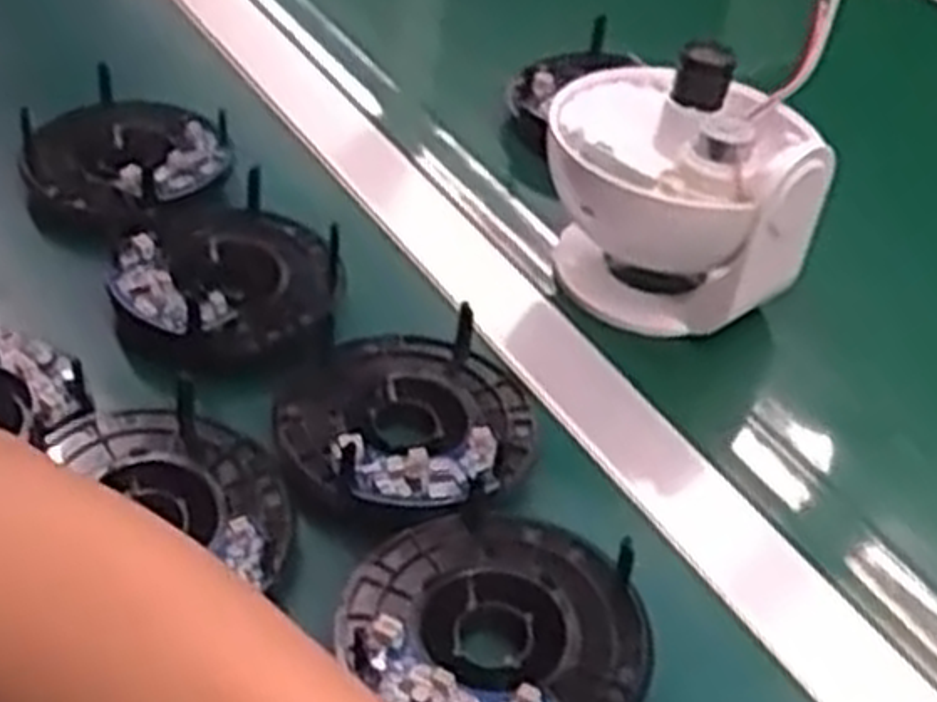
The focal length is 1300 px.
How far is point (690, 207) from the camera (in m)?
0.525
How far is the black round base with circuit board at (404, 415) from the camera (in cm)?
50.3
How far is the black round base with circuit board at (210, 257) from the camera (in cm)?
56.6
